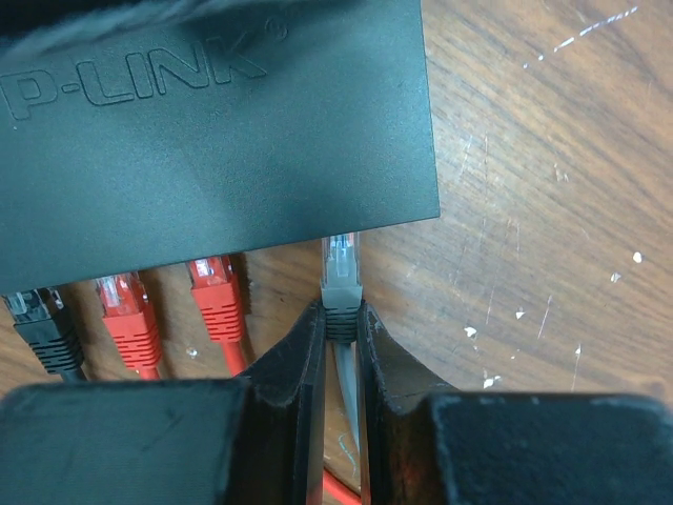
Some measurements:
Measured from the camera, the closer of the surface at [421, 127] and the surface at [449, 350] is the surface at [421, 127].
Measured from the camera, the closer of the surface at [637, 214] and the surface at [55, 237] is the surface at [55, 237].
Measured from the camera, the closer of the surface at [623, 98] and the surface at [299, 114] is the surface at [299, 114].
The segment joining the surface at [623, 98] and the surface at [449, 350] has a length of 105 mm.
